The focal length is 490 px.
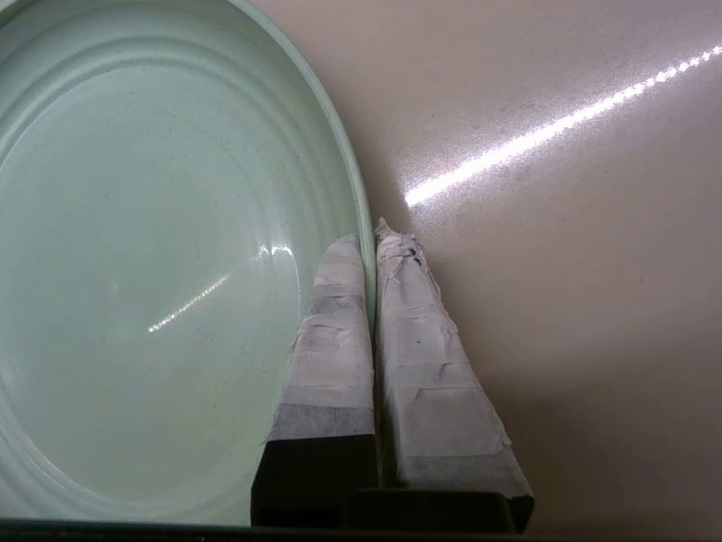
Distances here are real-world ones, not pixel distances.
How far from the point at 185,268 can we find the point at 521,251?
11.9 centimetres

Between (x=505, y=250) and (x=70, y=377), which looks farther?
(x=70, y=377)

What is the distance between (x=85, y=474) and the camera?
7.25 inches

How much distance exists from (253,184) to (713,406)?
148 millimetres

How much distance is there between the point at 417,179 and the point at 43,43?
153 mm

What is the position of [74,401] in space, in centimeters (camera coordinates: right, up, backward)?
(-11.5, -5.3, -18.8)

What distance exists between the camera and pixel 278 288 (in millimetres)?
168

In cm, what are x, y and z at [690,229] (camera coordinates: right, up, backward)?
(8.2, 1.0, -12.7)

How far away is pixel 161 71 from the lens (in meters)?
0.179

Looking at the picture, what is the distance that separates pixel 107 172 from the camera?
0.615 feet

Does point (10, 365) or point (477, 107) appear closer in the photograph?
point (477, 107)

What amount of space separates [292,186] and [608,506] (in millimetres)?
129

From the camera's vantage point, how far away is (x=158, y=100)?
0.181 metres

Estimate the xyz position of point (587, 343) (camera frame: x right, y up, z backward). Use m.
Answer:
(0.059, -0.019, -0.132)

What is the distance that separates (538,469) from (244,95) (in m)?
0.150

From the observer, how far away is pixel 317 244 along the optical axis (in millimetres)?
159

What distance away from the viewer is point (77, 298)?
0.625 feet

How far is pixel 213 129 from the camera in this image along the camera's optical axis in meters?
0.176

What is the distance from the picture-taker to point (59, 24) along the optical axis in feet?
0.573

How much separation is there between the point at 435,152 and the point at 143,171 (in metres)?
0.113
